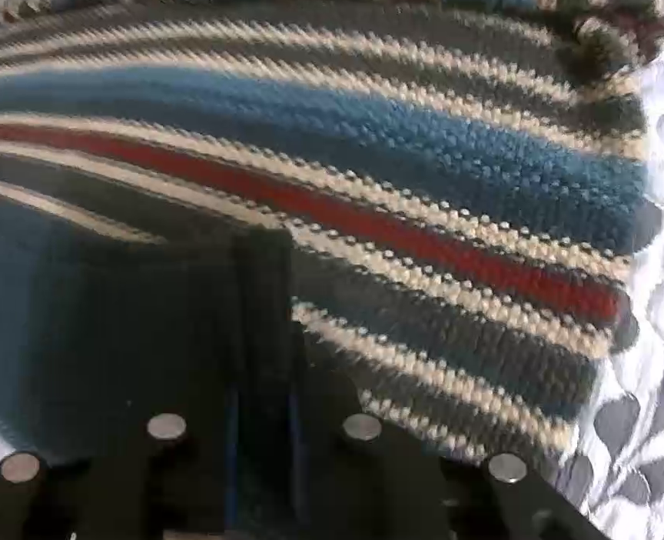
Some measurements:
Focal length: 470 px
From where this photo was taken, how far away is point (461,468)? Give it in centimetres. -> The camera is 8.0 centimetres from point (461,468).
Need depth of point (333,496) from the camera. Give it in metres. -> Maybe 0.074 metres.
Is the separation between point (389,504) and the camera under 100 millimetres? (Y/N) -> Y
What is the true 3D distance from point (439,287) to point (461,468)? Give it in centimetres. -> ~7.4 centimetres
